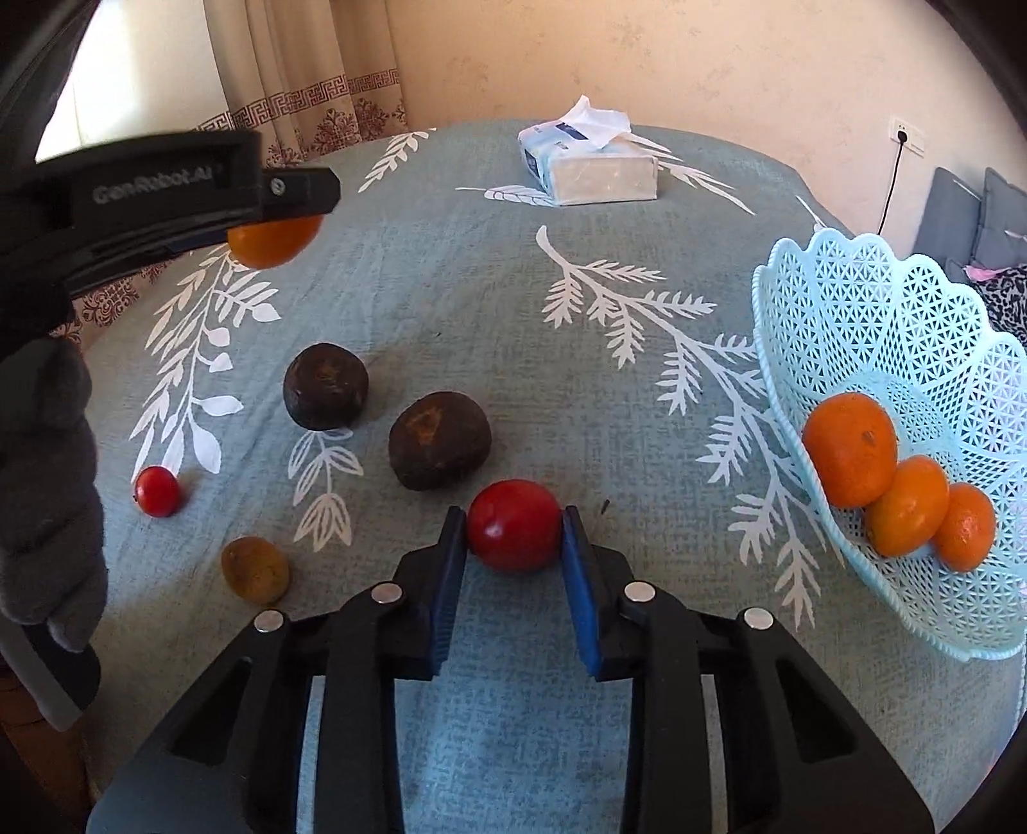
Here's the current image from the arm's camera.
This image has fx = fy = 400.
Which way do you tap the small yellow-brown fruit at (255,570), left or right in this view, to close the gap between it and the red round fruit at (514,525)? right
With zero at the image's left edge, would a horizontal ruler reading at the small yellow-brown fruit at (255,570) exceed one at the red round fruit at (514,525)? no
